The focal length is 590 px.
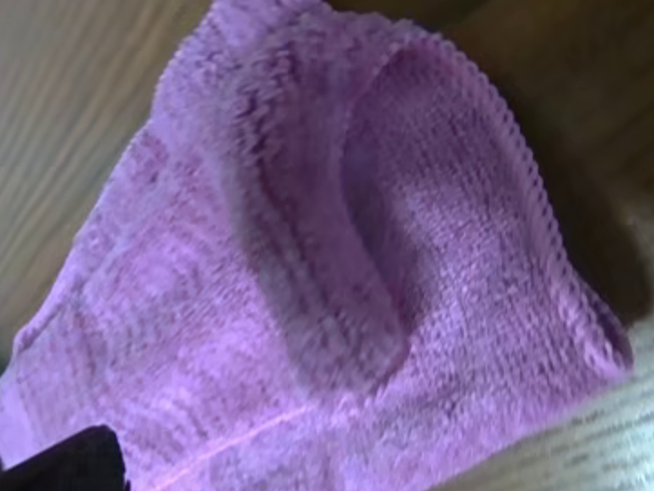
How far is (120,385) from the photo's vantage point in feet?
0.593

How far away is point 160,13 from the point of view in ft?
0.546

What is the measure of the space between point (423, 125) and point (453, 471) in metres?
0.072

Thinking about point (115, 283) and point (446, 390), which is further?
point (115, 283)

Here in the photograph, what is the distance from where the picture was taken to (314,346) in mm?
107

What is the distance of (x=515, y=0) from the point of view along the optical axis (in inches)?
3.99

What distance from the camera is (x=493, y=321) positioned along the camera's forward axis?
10.8cm

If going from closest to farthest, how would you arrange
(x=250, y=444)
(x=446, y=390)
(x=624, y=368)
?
(x=624, y=368) < (x=446, y=390) < (x=250, y=444)

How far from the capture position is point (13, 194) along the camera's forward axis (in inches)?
9.86

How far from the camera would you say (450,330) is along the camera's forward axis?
0.374 ft

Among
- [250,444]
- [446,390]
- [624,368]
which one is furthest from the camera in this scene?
[250,444]

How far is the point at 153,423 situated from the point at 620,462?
0.128 m

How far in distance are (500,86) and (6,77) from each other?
19.9cm

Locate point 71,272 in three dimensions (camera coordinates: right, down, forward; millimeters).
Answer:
(-84, 9, 206)

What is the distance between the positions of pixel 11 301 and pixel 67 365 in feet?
0.319

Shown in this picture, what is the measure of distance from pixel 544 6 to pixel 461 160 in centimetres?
3.0

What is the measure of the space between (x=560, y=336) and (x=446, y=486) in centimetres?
5.5

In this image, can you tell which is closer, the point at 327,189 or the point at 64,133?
the point at 327,189

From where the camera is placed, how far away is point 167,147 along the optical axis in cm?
16.6

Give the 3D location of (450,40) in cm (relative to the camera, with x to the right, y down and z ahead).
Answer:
(2.4, -3.9, 11.1)

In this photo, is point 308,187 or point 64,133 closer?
point 308,187

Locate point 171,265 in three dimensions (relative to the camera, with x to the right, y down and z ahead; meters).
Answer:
(-0.040, 0.005, 0.159)

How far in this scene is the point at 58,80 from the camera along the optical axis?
0.208 m
